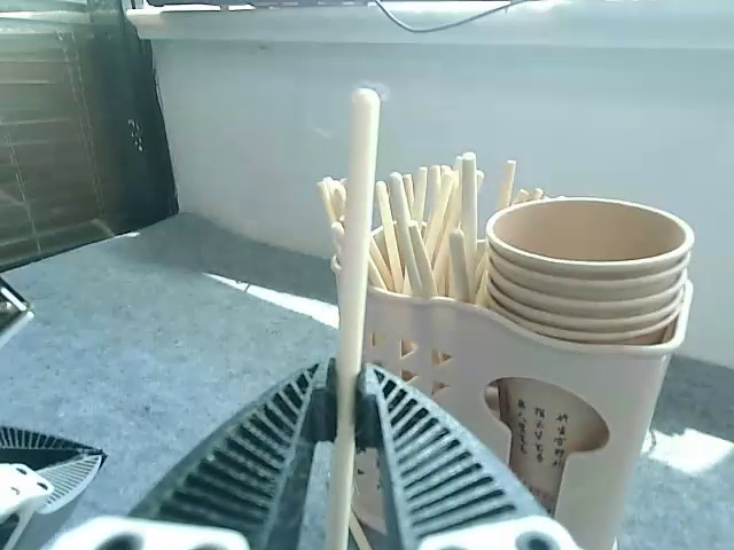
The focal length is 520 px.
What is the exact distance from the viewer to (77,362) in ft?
1.459

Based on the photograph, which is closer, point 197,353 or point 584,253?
point 584,253

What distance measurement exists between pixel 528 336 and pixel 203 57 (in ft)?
1.975

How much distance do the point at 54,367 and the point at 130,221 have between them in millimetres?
357

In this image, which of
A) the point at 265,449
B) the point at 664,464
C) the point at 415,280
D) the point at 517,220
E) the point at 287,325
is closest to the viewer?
the point at 265,449

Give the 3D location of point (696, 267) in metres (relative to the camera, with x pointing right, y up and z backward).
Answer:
(0.257, 0.007, -0.422)

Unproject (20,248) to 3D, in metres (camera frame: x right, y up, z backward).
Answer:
(-0.462, 0.035, -0.664)

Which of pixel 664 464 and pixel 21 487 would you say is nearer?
pixel 21 487

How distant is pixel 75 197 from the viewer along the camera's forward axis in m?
0.689

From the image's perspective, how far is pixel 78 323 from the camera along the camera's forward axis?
50.5 centimetres

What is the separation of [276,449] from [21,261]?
730 millimetres

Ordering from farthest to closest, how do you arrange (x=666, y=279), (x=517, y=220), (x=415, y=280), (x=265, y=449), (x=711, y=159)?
1. (x=711, y=159)
2. (x=517, y=220)
3. (x=415, y=280)
4. (x=666, y=279)
5. (x=265, y=449)

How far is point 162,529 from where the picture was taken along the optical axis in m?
0.071

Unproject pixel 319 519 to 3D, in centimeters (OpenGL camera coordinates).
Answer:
(-3.5, -14.1, -30.1)

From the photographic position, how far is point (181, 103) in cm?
69.8

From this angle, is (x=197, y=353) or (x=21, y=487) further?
(x=197, y=353)

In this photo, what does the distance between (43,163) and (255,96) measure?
0.284 metres

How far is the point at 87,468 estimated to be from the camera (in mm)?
234

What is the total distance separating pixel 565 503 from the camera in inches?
8.49

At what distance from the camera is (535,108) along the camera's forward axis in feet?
1.456

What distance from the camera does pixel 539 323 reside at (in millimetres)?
188

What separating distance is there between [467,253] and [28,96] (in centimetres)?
64.6

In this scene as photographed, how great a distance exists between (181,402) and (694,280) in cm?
42.1
